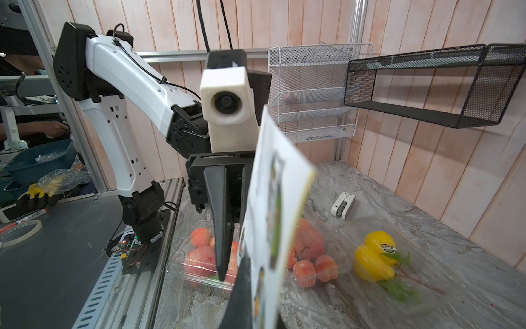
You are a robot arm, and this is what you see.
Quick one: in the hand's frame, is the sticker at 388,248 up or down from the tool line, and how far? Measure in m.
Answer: 0.205 m down
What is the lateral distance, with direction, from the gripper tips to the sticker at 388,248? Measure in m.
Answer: 0.257 m to the right
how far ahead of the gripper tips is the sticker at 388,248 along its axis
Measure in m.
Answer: 0.184 m
